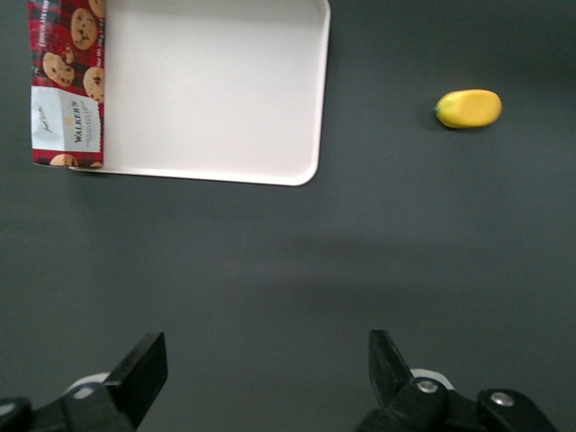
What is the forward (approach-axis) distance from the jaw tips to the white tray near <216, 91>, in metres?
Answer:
0.368 m.
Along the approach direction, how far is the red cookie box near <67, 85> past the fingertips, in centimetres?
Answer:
30.3 cm.
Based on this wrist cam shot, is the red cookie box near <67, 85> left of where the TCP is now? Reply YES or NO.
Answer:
YES.
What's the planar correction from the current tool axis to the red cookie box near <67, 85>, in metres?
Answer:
0.265 m left, 0.174 m up.
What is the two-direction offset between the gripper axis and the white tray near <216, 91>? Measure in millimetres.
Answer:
92 mm left, 179 mm up.
